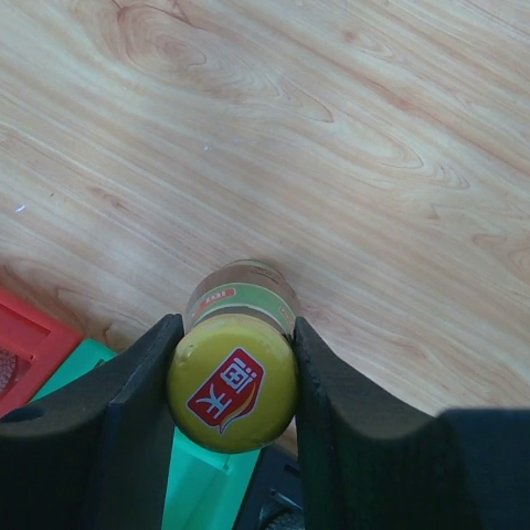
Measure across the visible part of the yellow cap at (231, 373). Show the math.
Real size ≈ 3.3 cm
Opposite edges: (231, 315), (231, 452)
Size in the image = 452 − 315 = 137 px
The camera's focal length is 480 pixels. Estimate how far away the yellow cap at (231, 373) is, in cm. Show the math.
Distance from the camera = focal length × real size / size in the image = 480 × 3.3 / 137 = 11.6 cm
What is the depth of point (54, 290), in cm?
30.4
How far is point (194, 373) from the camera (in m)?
0.111
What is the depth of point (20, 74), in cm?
30.0
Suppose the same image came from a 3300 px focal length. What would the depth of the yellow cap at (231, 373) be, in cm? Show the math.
Distance from the camera = focal length × real size / size in the image = 3300 × 3.3 / 137 = 79.5 cm
